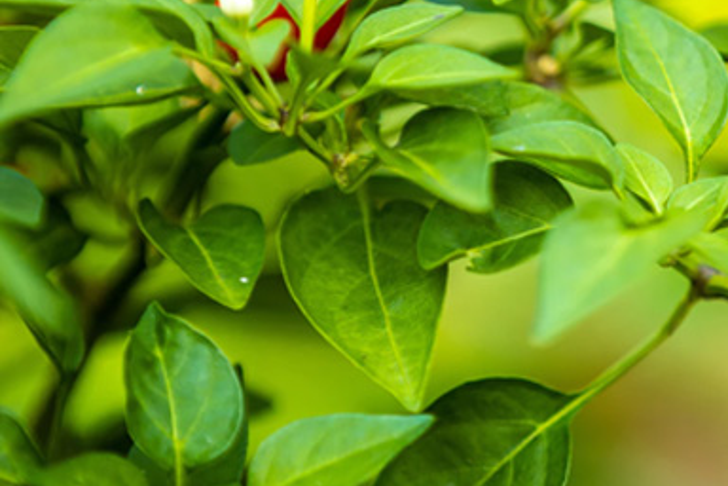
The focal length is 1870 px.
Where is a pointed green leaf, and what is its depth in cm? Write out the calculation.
Position in the image: (364, 285)
Edge pixels: (311, 192), (425, 392)
Span in pixels = √((425 - 311)² + (392 - 192)²) = 230 px
Actual span ≈ 3.3 cm
Distance = focal length · actual span / span in pixels = 1870 · 3.3 / 230 = 26.8 cm
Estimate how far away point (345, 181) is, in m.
0.273
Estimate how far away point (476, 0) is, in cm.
32.1
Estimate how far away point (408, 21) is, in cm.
26.3
